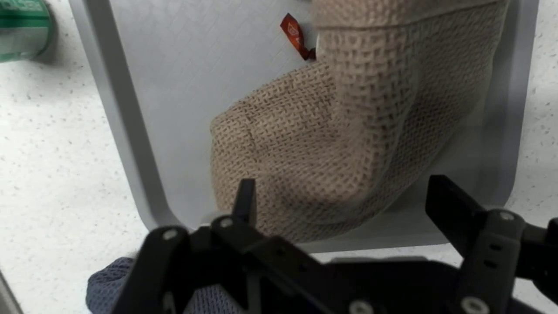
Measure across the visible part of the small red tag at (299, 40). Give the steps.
Actual size ≈ 3.5 cm
Opposite edges: (284, 17), (311, 59)
Size in pixels = √((311 − 284)² + (59 − 17)²) = 50 px
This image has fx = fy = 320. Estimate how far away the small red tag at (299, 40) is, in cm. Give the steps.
Depth = focal length × actual size / size in pixels = 320 × 3.5 / 50 = 22.4 cm
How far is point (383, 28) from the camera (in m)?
0.12
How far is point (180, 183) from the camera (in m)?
0.28
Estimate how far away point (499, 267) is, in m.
0.08
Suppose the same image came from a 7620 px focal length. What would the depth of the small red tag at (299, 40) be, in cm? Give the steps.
Depth = focal length × actual size / size in pixels = 7620 × 3.5 / 50 = 533.4 cm
